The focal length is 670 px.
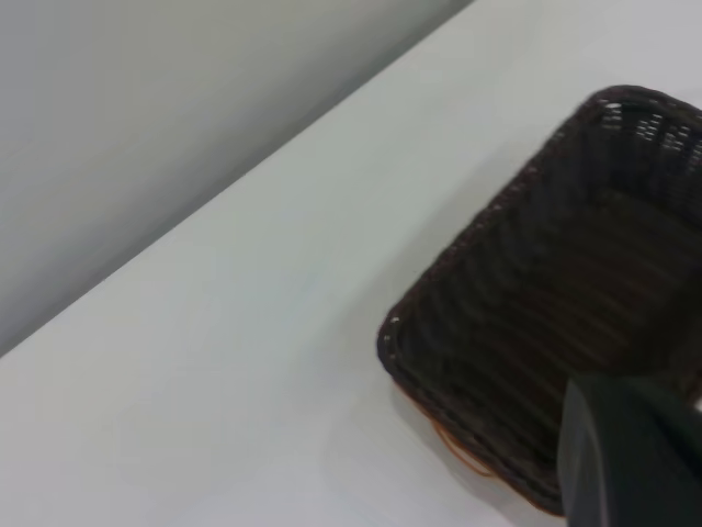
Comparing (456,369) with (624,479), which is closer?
(624,479)

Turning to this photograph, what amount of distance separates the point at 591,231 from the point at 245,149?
42.3cm

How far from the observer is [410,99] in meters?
0.77

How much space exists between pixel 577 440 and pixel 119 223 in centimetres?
73.4

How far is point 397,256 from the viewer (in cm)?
67.5

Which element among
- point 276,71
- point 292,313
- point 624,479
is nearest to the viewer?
point 624,479

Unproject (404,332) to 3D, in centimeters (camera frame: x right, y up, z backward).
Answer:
(3.6, -4.7, -52.5)

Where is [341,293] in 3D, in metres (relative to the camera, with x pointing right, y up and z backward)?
(-0.017, -0.022, -0.669)

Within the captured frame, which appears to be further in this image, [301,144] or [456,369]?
[301,144]

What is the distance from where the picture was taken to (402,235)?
0.69 meters

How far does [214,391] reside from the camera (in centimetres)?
65.2

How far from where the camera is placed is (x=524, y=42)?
0.77m

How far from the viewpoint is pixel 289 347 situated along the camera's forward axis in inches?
25.77

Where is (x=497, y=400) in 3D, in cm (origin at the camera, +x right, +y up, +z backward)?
(11.6, -10.7, -56.2)

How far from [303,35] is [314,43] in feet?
0.07

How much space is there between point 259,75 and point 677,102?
17.04 inches

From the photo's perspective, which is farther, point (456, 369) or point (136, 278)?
point (136, 278)

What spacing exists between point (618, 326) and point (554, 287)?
0.06 m

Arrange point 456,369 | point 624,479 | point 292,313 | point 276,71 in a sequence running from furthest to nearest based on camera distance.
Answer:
point 276,71 → point 292,313 → point 456,369 → point 624,479

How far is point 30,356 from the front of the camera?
0.72 m

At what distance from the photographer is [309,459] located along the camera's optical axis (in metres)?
0.60

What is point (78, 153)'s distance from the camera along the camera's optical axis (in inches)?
26.47

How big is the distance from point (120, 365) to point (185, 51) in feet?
1.06
